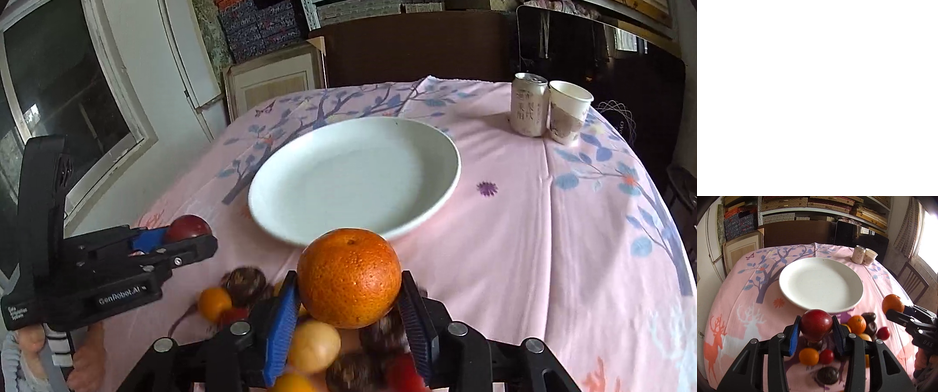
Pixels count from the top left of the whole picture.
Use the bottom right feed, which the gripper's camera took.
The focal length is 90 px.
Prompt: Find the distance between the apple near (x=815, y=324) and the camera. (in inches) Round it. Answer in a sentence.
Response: From the lens, the apple near (x=815, y=324) is about 4 in away.

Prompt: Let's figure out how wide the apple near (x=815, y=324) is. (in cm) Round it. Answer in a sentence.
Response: A gripper closing on the apple near (x=815, y=324) needs an opening of about 4 cm.

